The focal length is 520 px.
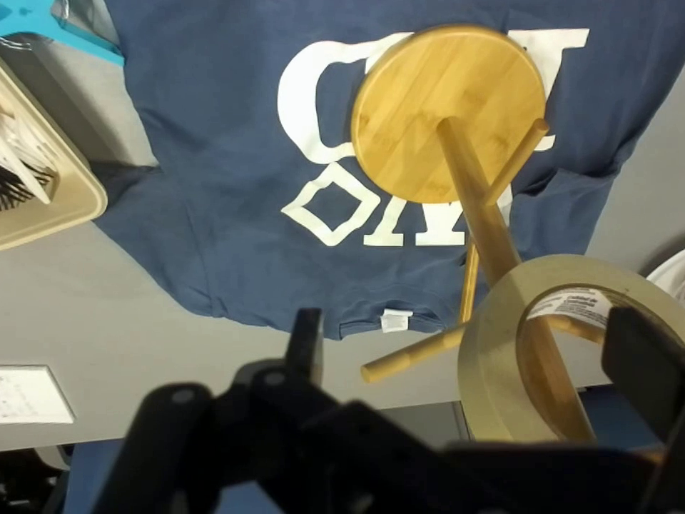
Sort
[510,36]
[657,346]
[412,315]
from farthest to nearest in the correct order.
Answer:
1. [412,315]
2. [510,36]
3. [657,346]

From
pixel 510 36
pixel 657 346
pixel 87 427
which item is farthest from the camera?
pixel 87 427

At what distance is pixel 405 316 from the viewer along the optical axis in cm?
59.0

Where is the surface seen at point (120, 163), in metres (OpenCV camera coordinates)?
(-0.192, -0.081, 0.461)

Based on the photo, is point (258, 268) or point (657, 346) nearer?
point (657, 346)

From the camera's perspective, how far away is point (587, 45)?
0.391m

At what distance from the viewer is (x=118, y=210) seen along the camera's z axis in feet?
1.602

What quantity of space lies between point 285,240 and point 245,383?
16.33 inches

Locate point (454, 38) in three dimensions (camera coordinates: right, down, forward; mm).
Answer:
(81, -157, 373)

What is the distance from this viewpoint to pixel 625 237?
1.781 feet

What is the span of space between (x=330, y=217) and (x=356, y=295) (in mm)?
119

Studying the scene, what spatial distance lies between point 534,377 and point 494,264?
0.078m

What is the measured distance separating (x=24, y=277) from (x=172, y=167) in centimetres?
22.4

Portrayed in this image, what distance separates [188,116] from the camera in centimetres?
42.5

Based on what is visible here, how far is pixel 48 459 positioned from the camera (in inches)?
37.35

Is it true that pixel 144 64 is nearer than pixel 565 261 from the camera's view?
No

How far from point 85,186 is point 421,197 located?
28.2 cm

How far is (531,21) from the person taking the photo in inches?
14.87

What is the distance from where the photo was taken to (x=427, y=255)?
54.6 cm

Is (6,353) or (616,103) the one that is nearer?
(616,103)

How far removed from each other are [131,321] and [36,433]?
0.320 metres

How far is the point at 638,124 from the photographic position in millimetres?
434

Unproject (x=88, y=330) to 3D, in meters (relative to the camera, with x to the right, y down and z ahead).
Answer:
(-0.293, 0.084, 0.614)
